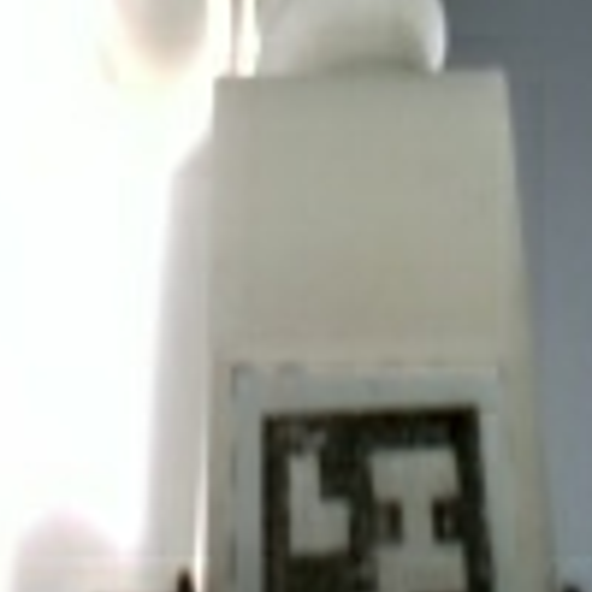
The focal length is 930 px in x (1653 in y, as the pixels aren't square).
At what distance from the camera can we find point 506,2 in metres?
0.229

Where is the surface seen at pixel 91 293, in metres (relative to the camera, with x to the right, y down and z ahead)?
(-0.051, -0.001, 0.236)

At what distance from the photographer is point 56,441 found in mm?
246

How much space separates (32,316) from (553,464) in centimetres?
14.3

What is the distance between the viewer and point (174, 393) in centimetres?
24.5

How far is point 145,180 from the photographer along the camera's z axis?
0.749ft

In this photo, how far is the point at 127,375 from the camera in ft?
0.796

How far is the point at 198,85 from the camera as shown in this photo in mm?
223

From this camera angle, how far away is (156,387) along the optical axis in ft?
0.800

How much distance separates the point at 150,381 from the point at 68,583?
4.1cm

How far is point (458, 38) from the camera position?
23.0 cm

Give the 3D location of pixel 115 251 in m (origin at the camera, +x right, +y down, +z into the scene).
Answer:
(-0.045, -0.006, 0.233)

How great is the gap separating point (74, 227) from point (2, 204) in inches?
0.67

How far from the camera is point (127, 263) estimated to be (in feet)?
0.767

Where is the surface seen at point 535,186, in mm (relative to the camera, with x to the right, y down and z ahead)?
(63, -16, 242)

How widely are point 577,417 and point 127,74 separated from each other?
13.4cm
